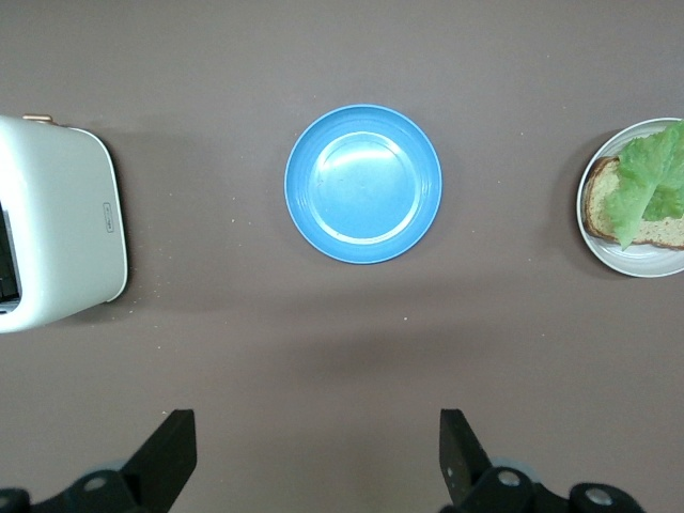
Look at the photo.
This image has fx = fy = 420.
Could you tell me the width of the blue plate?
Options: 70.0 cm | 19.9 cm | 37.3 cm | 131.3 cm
19.9 cm
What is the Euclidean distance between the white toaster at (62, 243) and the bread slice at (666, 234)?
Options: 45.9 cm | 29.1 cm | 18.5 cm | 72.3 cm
72.3 cm
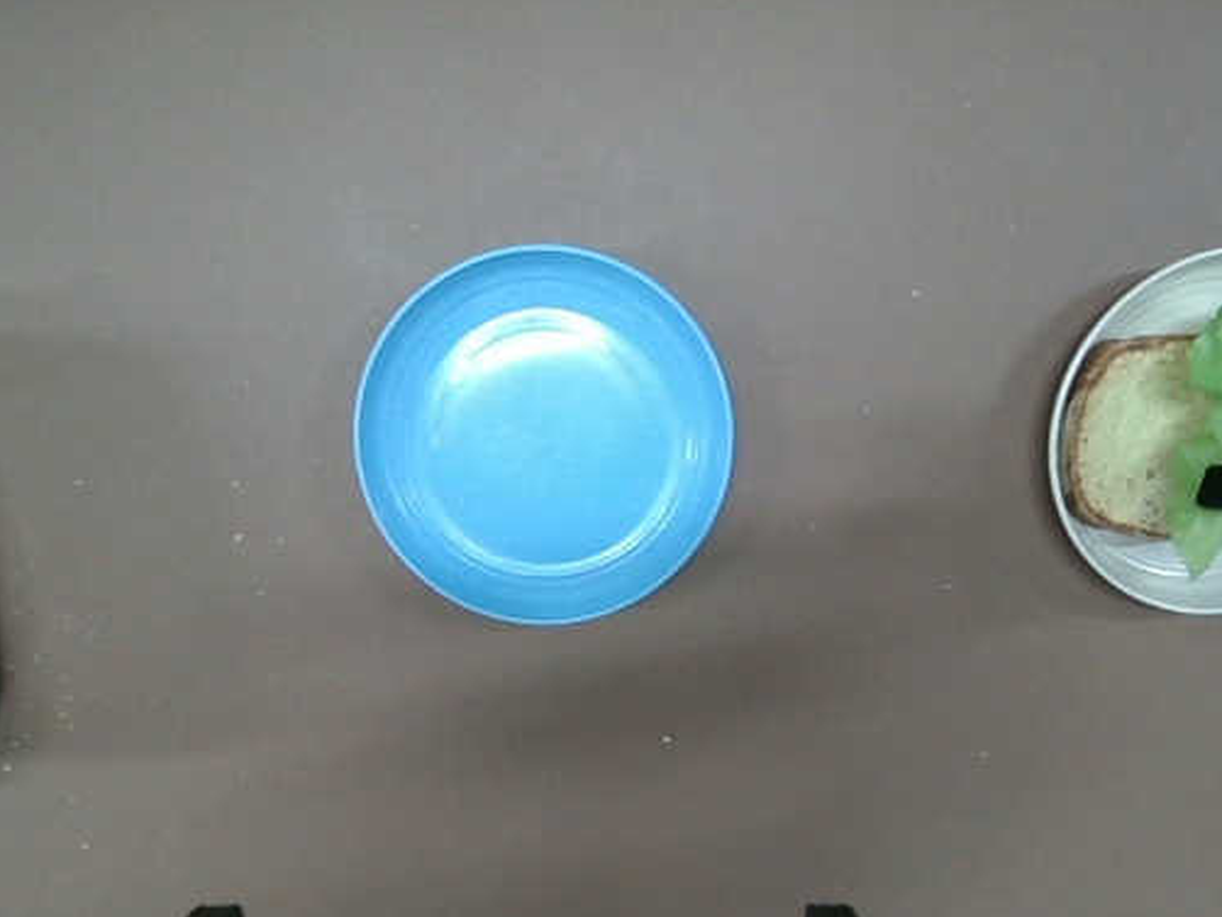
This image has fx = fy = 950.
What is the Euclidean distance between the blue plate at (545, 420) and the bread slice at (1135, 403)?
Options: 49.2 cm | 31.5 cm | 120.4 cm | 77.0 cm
31.5 cm
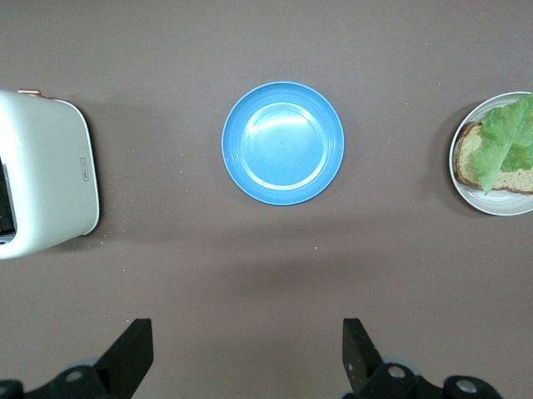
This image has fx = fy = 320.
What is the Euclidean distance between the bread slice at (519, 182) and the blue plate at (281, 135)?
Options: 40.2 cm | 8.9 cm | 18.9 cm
40.2 cm
